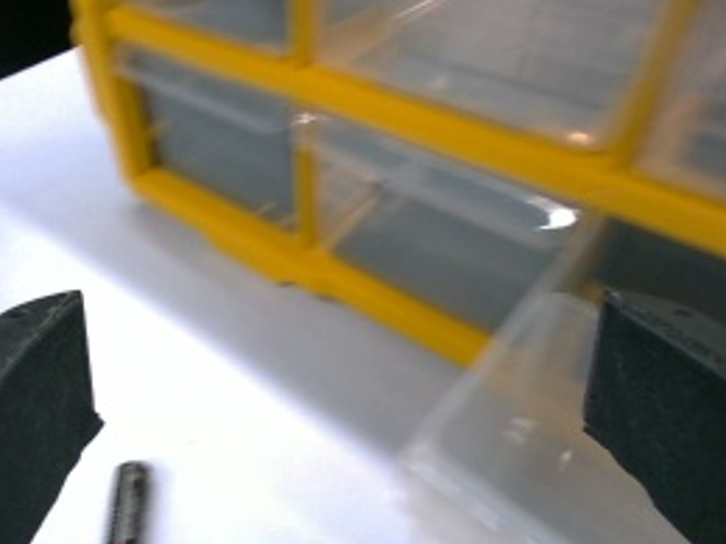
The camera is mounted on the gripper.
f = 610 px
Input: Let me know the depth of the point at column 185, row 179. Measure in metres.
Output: 0.340
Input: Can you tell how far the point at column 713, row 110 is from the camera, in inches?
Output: 6.7
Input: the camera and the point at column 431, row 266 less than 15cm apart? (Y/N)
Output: N
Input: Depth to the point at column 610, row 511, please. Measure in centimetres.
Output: 23.4
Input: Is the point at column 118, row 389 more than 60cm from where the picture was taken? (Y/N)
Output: N
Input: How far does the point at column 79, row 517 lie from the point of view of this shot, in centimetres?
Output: 22.2
